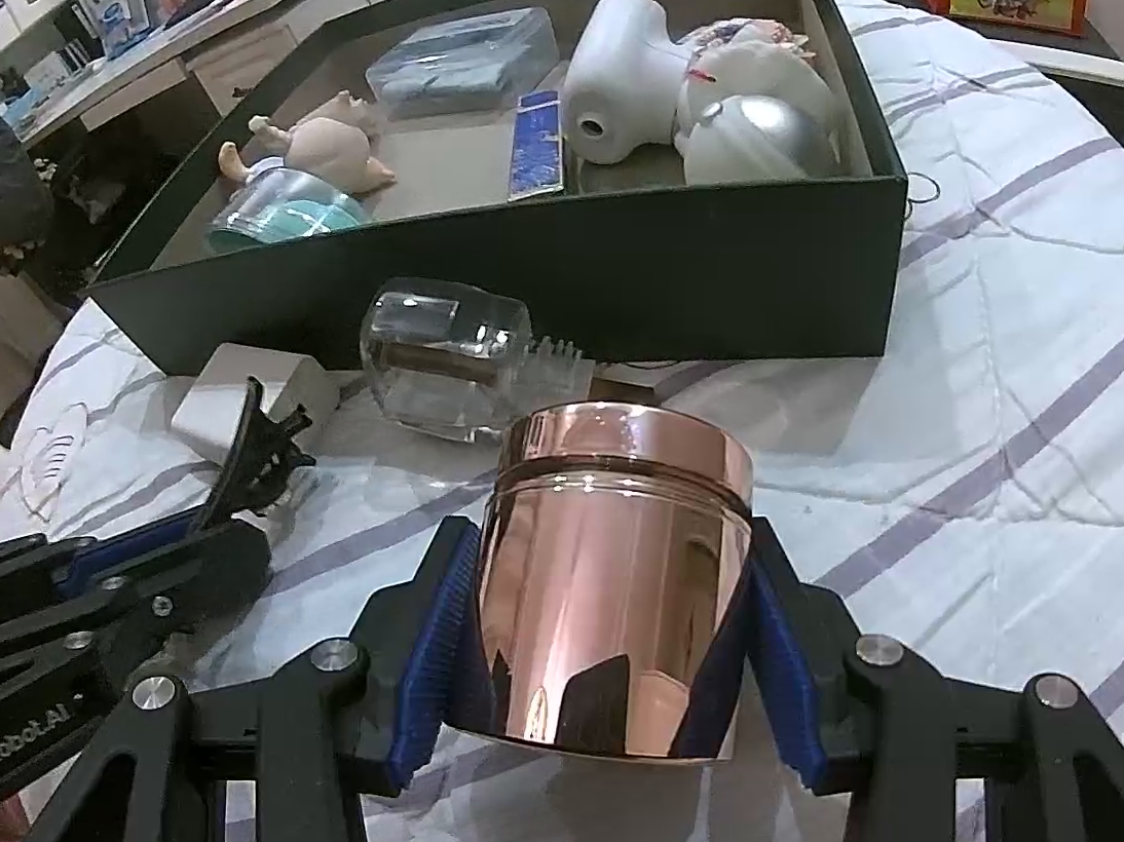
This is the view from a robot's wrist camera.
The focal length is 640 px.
**In this picture, how far from the camera is the copper cylinder located at (614, 541) in millimetres? Leave out the unit.**
90

**width of the copper cylinder located at (614, 541) in millimetres? Leave out the unit.**
39

